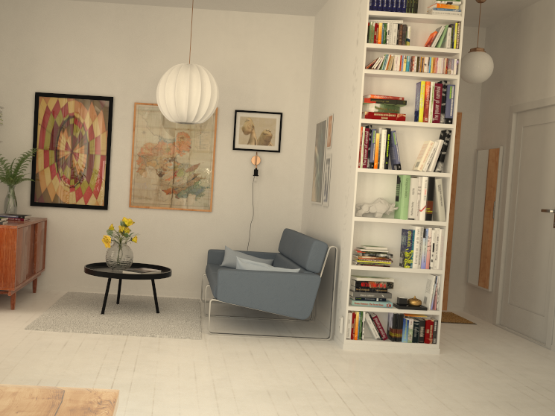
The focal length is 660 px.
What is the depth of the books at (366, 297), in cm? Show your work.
Endpoints: (349, 296), (386, 298)
Physical size ≈ 27.7 cm
Apparent size = √((386 - 349)² + (298 - 296)²) = 37 px
Distance from the camera = focal length × physical size / apparent size = 660 × 27.7 / 37 = 494.1 cm
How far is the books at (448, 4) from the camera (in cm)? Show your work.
Endpoints: (432, 4), (459, 5)
Physical size ≈ 19.7 cm
Apparent size = √((459 - 432)² + (5 - 4)²) = 27 px
Distance from the camera = focal length × physical size / apparent size = 660 × 19.7 / 27 = 481.6 cm
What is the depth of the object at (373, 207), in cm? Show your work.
Endpoints: (355, 214), (394, 203)
Physical size ≈ 30.0 cm
Apparent size = √((394 - 355)² + (214 - 203)²) = 41 px
Distance from the camera = focal length × physical size / apparent size = 660 × 30.0 / 41 = 482.9 cm
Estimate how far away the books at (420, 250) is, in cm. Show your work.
Endpoints: (421, 227), (419, 268)
Physical size ≈ 31.4 cm
Apparent size = √((421 - 419)² + (268 - 227)²) = 41 px
Distance from the camera = focal length × physical size / apparent size = 660 × 31.4 / 41 = 505.5 cm
